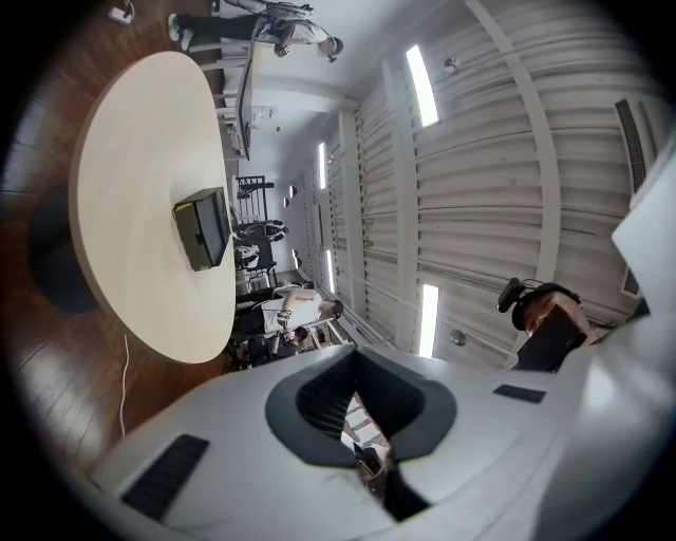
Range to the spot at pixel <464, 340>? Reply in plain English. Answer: I'd say 1.31 metres.
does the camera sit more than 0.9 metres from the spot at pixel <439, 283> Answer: Yes.
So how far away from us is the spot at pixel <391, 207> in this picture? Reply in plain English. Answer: 2.67 metres or so.
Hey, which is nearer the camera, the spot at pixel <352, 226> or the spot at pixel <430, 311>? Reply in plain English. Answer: Closer: the spot at pixel <430, 311>
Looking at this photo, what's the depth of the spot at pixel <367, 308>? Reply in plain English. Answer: About 4.08 metres.
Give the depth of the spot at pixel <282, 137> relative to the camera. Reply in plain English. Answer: 3.68 metres.
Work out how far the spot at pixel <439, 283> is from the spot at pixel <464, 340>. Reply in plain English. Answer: I get 0.92 metres.
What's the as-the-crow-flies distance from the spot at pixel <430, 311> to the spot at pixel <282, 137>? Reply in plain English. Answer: roughly 5.49 metres
